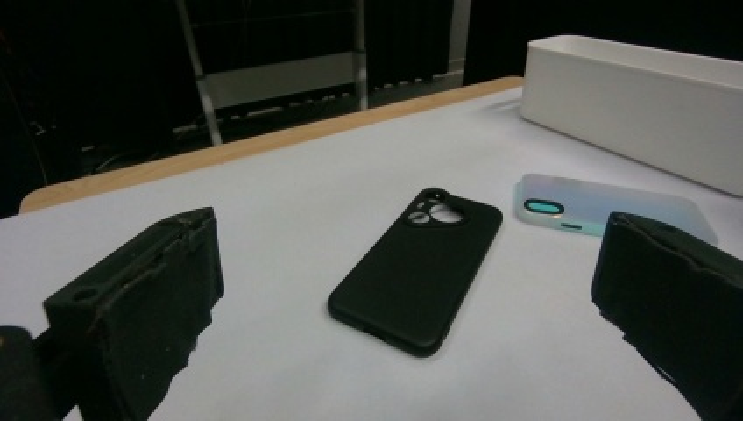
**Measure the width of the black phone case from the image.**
approx. 7.3 cm

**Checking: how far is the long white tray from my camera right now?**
approx. 38.0 cm

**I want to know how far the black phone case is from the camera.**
approx. 26.4 cm

